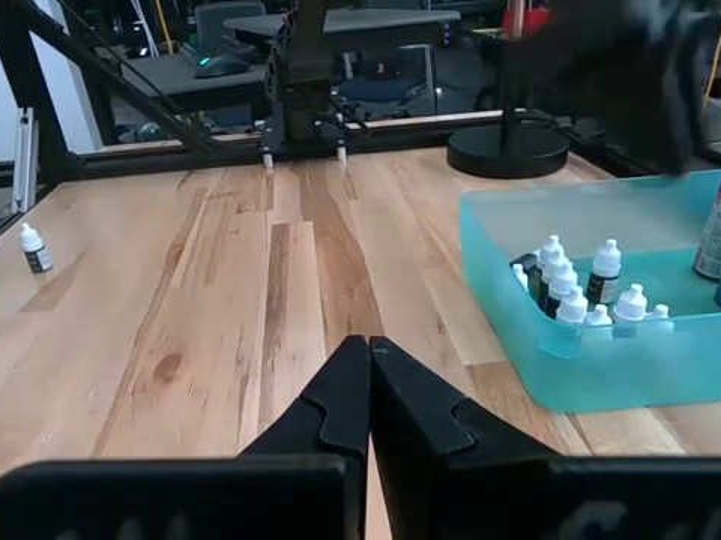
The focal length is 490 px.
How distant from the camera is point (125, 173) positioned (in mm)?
709

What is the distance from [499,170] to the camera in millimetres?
613

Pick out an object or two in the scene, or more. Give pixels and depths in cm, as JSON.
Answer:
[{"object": "shallow teal tray", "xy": [618, 368], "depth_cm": 26.7}]

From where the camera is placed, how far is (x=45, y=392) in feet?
1.017

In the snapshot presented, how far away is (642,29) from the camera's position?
22.7 cm

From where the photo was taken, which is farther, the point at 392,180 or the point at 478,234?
the point at 392,180

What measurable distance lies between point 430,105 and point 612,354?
3707 mm

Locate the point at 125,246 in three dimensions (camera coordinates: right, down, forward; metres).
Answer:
(-0.249, -0.025, 0.498)

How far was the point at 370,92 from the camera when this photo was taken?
3224mm

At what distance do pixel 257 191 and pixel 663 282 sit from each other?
1.463 ft

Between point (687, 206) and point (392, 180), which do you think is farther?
point (392, 180)

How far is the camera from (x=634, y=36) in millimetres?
229

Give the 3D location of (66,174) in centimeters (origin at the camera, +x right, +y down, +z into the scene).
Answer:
(-43.7, -14.2, 69.3)

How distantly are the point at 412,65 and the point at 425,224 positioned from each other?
127.65 inches

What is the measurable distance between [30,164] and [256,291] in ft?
1.441

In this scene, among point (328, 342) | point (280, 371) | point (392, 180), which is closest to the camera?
point (280, 371)

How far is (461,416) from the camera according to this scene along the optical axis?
69 millimetres

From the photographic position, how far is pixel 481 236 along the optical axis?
0.350m
